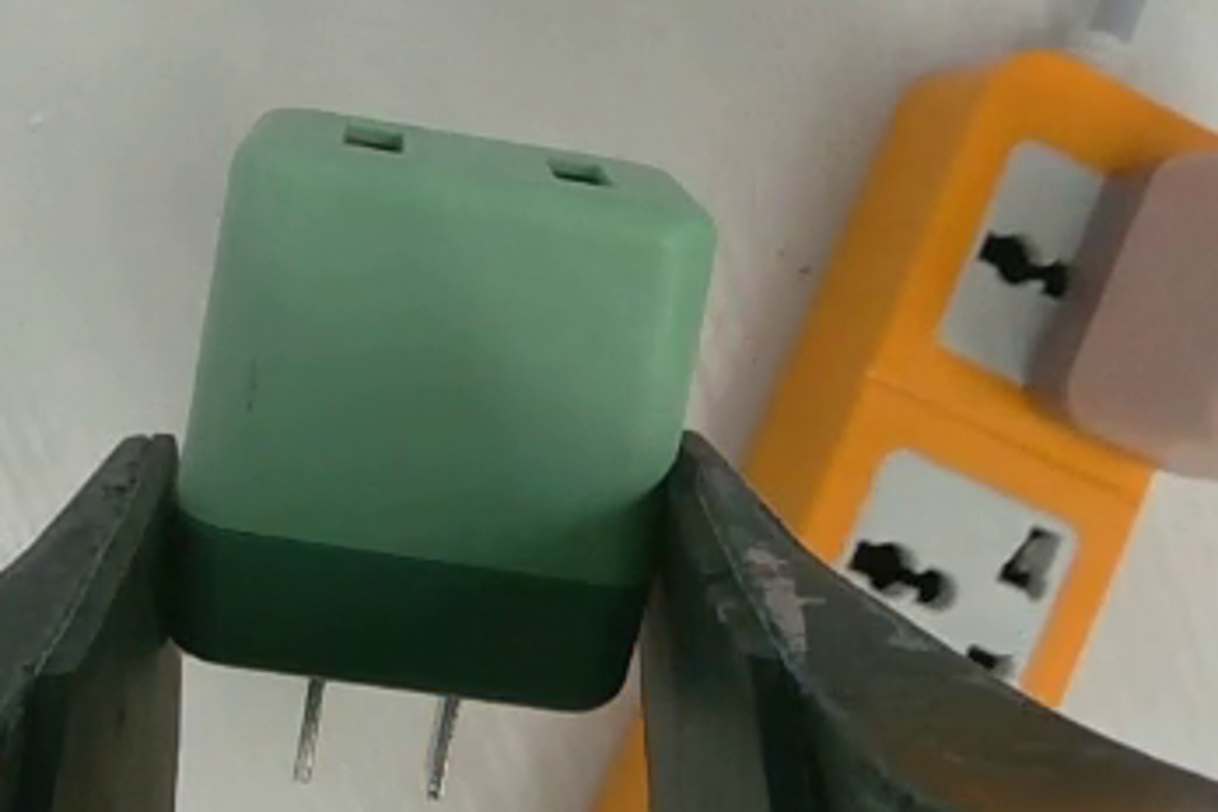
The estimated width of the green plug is 3.9 centimetres.
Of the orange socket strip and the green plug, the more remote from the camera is the orange socket strip.
